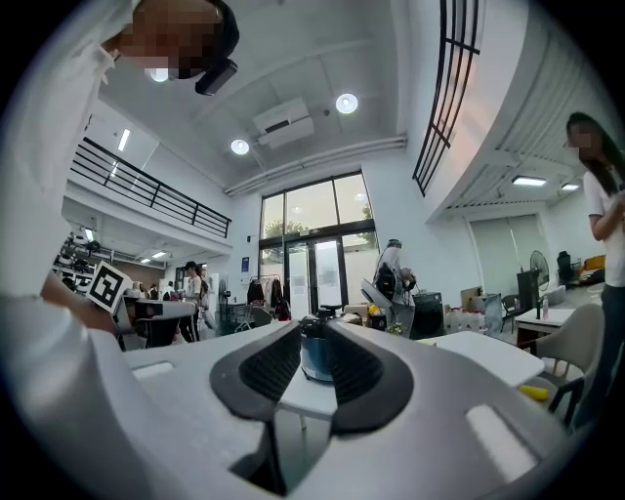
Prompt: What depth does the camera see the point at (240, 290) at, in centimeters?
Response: That's 434.2 cm.

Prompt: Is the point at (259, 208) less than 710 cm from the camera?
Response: yep

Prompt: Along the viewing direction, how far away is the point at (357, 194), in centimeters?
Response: 408.6 cm, roughly.

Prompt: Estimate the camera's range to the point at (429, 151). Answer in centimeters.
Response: Looks like 219.8 cm.

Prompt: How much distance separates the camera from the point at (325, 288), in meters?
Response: The camera is 3.777 m from the point at (325, 288).

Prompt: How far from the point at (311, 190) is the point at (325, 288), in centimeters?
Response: Estimated: 315.5 cm.

